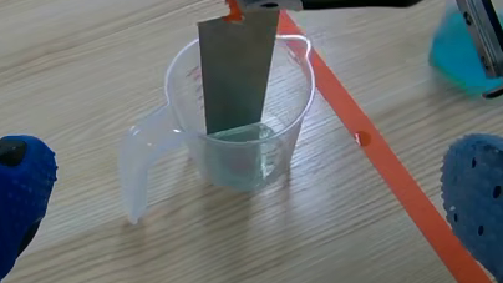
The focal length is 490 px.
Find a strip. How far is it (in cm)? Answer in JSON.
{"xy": [239, 70], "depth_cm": 28.7}
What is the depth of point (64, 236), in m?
0.347
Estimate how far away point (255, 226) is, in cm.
34.4
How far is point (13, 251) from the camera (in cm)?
10.0
